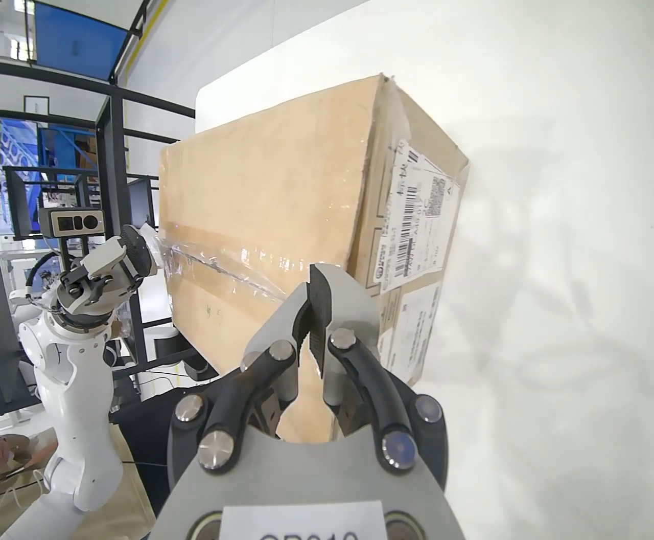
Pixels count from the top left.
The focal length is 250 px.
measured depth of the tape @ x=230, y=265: 216 millimetres
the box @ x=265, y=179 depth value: 163 millimetres
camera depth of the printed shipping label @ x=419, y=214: 170 millimetres
